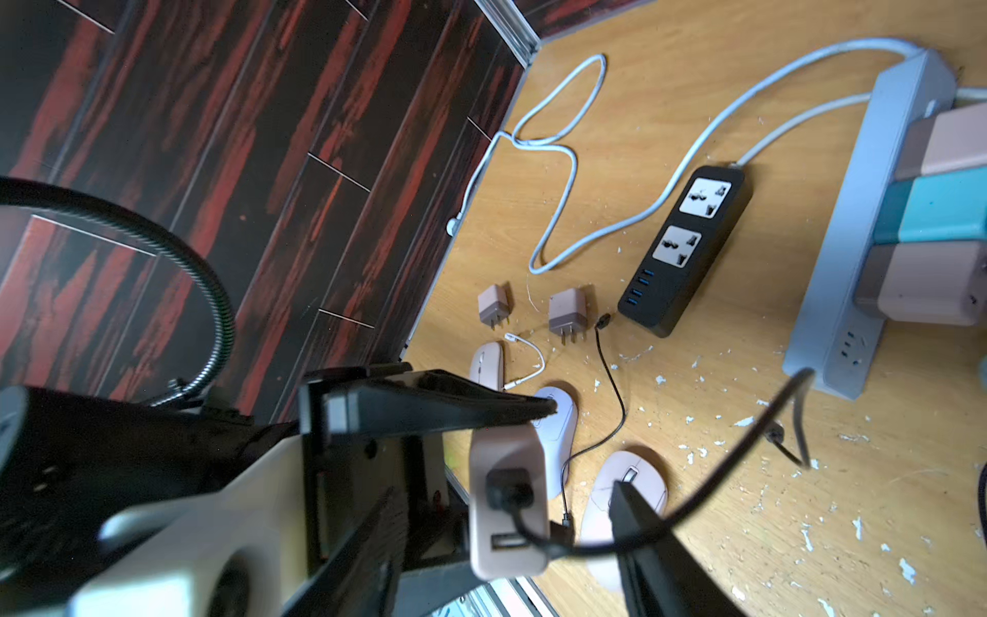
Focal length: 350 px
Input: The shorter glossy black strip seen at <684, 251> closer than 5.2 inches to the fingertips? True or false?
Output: False
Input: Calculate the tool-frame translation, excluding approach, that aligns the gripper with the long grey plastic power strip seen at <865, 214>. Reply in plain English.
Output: The sideways and vertical offset from the gripper's axis to the long grey plastic power strip seen at <865, 214> is 24.3 centimeters right and 3.5 centimeters up.
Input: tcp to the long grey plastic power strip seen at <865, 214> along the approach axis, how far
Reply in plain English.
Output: Projected onto the approach axis, the distance from the fingertips to the long grey plastic power strip seen at <865, 214> comes to 17.6 centimeters.
